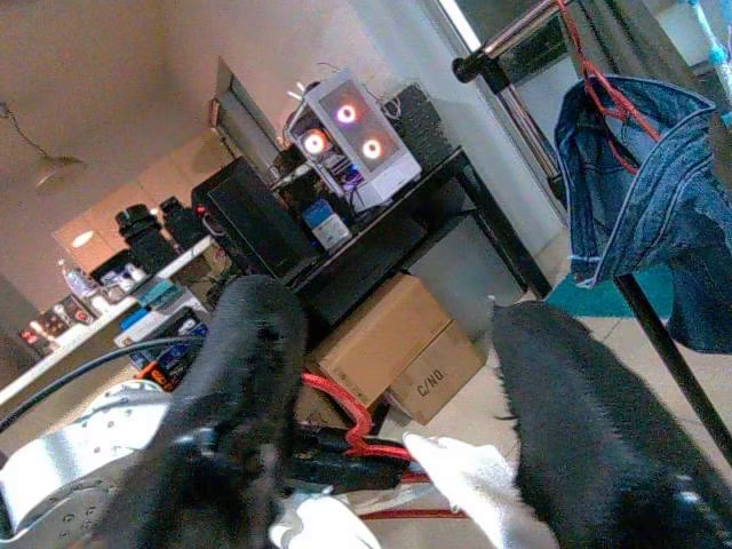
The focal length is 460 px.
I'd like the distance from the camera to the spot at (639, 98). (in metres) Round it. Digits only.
0.47

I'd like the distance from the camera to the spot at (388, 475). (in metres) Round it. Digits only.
0.26

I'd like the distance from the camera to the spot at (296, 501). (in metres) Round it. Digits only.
0.26

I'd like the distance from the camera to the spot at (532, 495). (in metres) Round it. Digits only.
0.08

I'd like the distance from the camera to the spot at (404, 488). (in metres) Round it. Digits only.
0.27

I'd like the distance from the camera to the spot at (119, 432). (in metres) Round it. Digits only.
0.27

